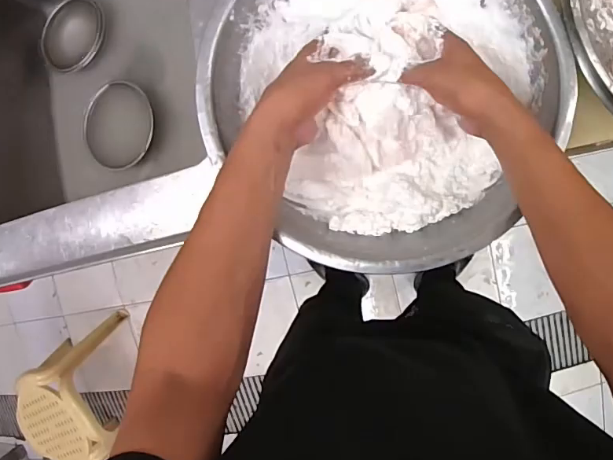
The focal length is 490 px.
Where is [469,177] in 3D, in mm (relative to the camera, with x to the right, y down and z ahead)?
(175, -57, 500)

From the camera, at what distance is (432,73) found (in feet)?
1.347

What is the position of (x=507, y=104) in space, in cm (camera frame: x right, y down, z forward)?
(16.8, -10.7, 37.5)

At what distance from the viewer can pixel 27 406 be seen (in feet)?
3.942

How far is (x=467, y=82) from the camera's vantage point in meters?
0.394

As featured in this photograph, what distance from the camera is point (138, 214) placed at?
60.4 cm

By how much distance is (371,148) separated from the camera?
467 millimetres

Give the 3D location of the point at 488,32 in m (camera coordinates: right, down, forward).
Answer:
(0.197, -0.222, 0.482)

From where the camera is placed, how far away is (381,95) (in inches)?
18.42

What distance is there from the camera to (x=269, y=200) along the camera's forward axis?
0.424 m

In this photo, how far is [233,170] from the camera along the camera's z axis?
16.03 inches

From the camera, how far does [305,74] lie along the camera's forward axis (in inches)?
16.41
